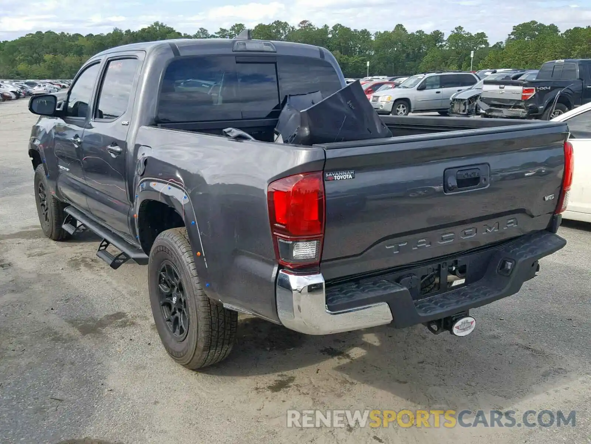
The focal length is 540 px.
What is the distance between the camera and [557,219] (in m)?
3.51

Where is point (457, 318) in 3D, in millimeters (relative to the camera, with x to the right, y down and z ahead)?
(932, 552, 3111)

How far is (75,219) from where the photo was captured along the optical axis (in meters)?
6.22

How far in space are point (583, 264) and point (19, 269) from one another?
5.71 meters

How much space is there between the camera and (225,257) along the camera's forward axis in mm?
2922

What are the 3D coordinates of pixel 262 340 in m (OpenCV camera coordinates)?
(-0.25, 0.88, 4.00)

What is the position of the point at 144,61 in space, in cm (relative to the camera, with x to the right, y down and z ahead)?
(-112, -119, 403)

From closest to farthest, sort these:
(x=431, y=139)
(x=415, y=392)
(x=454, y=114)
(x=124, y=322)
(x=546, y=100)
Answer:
(x=431, y=139) < (x=415, y=392) < (x=124, y=322) < (x=546, y=100) < (x=454, y=114)

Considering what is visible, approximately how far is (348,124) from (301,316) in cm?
124

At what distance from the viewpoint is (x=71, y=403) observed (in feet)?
10.6

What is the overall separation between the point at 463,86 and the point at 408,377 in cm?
2005

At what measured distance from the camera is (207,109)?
4.17m

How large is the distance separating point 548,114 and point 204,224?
12.5 m

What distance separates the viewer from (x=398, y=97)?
20875 millimetres

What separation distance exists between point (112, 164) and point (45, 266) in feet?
6.67

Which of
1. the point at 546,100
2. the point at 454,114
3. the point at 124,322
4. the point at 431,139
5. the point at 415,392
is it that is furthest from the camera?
the point at 454,114

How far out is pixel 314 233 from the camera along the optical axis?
2.54m

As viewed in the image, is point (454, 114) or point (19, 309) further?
point (454, 114)

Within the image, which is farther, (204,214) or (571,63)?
(571,63)

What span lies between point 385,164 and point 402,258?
525 millimetres

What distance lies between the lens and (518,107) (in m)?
14.4

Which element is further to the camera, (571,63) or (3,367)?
(571,63)

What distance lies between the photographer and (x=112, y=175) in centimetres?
428
